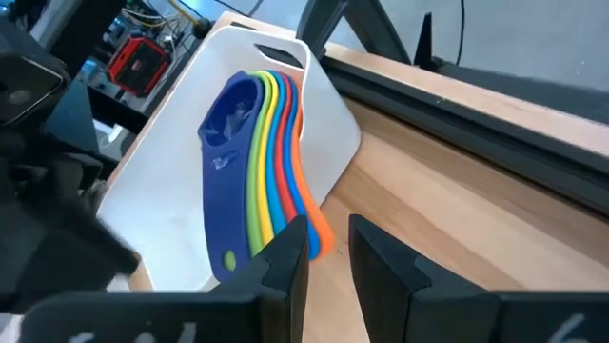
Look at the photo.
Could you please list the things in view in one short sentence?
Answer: There are nested colourful measuring cups, a white container, a wooden surface, black gripper fingers, dark rails, some cables and a red and black object in the background.
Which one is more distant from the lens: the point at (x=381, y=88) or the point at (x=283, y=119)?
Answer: The point at (x=381, y=88)
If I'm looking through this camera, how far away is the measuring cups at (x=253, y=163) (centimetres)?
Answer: Approx. 16.0 cm
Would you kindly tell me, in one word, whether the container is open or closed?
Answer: Open
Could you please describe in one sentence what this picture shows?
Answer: A black gripper is positioned over a wooden surface near a white container holding a nested set of colourful measuring cups.
